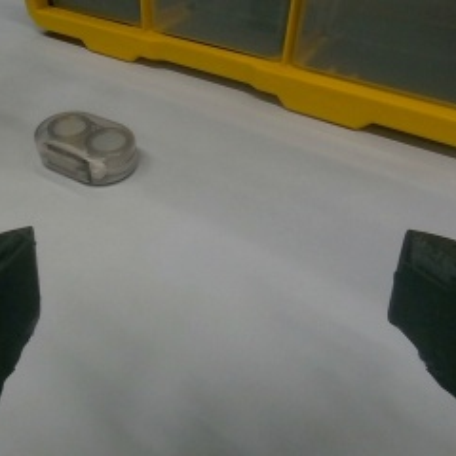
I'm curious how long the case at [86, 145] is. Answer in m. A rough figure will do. 0.06
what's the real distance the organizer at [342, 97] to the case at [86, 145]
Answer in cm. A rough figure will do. 16
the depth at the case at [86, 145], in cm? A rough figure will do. 23
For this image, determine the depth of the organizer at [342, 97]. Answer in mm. 258
